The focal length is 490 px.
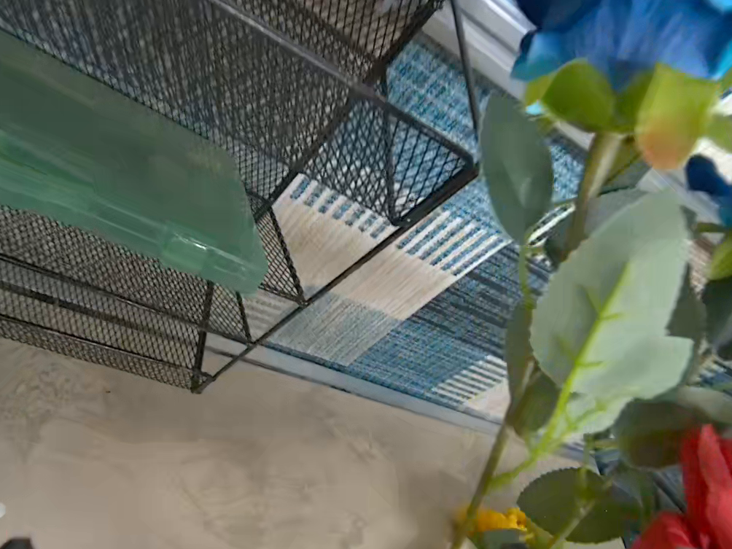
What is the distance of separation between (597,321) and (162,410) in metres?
0.402

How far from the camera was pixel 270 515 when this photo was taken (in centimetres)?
45.4

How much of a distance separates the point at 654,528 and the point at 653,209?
108 mm

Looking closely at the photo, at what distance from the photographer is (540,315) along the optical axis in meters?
0.149

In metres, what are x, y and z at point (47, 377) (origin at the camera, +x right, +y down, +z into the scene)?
(-0.277, 0.084, 0.381)

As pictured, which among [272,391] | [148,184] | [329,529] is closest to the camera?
[148,184]

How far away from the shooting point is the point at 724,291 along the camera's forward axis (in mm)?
182

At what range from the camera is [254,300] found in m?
0.503

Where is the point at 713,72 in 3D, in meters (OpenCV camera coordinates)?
(0.074, -0.041, 0.124)

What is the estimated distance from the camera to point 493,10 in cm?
27.4

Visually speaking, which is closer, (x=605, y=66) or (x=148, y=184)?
(x=605, y=66)

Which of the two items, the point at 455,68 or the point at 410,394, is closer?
the point at 455,68

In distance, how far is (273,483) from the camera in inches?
18.65

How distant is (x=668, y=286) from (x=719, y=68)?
48 millimetres

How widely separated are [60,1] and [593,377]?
11.97 inches

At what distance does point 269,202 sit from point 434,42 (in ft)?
0.522

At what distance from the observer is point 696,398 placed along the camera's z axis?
0.190 metres

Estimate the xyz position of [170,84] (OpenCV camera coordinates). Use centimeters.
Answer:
(-12.5, -11.3, 29.6)

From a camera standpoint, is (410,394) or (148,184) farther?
(410,394)

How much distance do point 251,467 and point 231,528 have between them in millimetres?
58

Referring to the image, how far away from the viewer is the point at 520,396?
158 mm

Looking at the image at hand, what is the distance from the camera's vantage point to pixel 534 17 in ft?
0.455

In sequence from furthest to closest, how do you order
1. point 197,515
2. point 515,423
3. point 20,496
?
point 197,515 > point 20,496 > point 515,423
